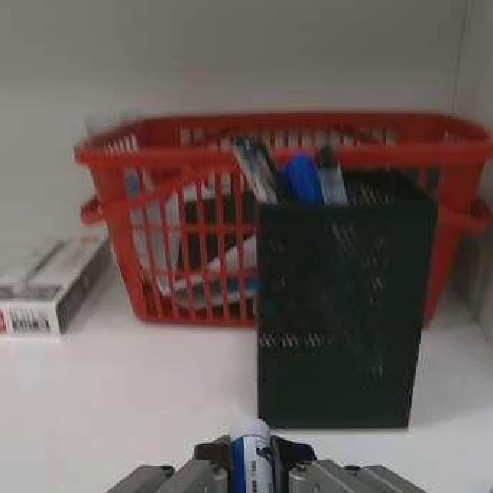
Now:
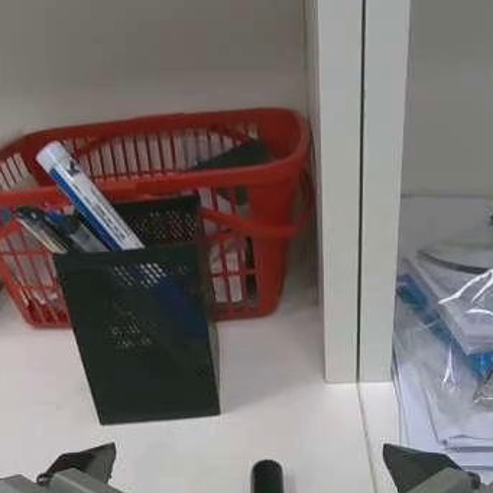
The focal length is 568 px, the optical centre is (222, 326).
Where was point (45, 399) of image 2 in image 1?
[178, 398]
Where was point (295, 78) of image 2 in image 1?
[444, 83]
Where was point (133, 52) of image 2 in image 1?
[272, 42]
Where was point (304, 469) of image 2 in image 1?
out of view
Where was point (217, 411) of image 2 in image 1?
[405, 424]
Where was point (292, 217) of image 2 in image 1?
[470, 215]
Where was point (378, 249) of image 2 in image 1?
out of view
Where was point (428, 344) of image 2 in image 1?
out of view
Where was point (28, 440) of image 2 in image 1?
[168, 442]
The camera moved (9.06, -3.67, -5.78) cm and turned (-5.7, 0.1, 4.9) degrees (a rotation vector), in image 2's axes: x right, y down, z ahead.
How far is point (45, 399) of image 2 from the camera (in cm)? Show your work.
In image 1: (178, 398)
Lens distortion: small
With the camera's turn undone = (178, 398) rotated by (5.7, -0.1, -4.9) degrees = (181, 345)
Parallax in x = 181 - 45 = 136 px
Pixels from centre = 181 - 222 = -41 px
Depth = (focal length * move right - pixels from centre * move ahead) / parallax = (568 * 9.06 - (-41) * (-5.78)) / 136 = (5146.08 - 236.98) / 136 = 4909.1 / 136 = 36.1 cm
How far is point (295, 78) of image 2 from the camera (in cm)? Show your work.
In image 1: (444, 83)
Lens distortion: small
With the camera's turn undone = (444, 83) rotated by (5.7, -0.1, -4.9) degrees = (429, -6)
Parallax in x = 429 - 295 = 134 px
Pixels from centre = 429 - 222 = 207 px
Depth = (focal length * move right - pixels from centre * move ahead) / parallax = (568 * 9.06 - 207 * (-5.78)) / 134 = (5146.08 - (-1196.46)) / 134 = 6342.54 / 134 = 47.3 cm
